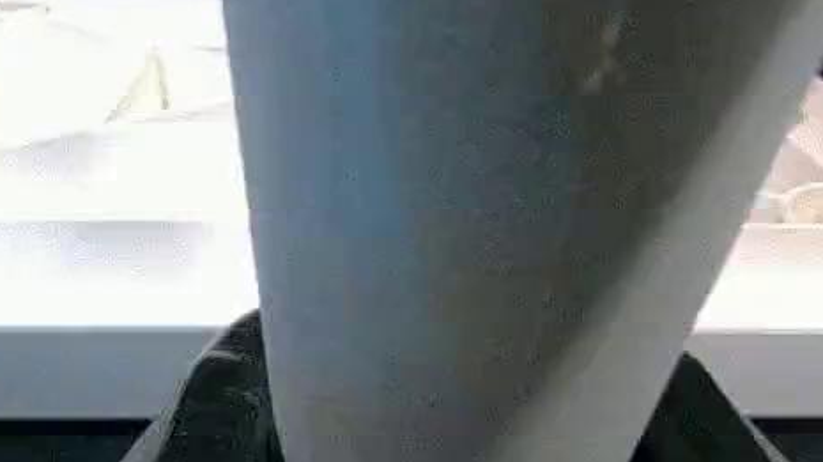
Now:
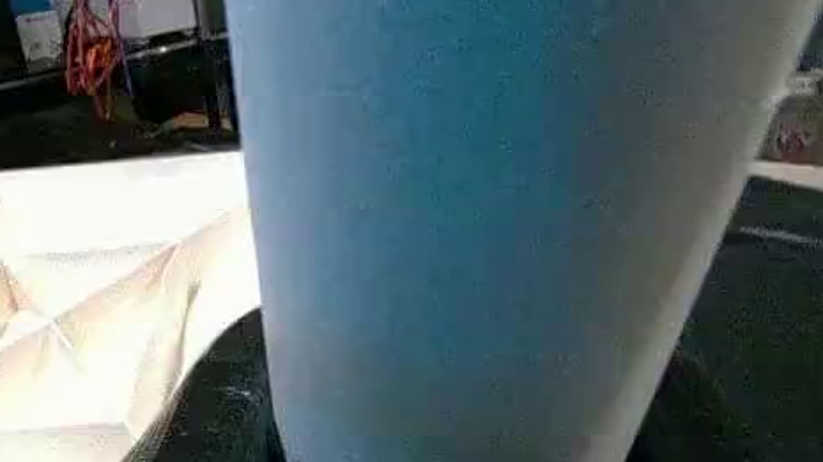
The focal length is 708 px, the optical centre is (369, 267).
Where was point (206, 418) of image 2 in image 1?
on the gripper
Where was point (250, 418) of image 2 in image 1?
on the gripper
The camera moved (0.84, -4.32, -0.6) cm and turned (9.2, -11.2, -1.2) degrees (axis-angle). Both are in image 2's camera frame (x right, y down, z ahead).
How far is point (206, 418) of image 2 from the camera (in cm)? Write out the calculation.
Match in image 1: it moves with the camera, so can't triangulate
Depth by eye ≈ 6.8 cm
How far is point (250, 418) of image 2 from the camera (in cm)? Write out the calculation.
Match in image 1: it moves with the camera, so can't triangulate
Depth by eye ≈ 6.8 cm
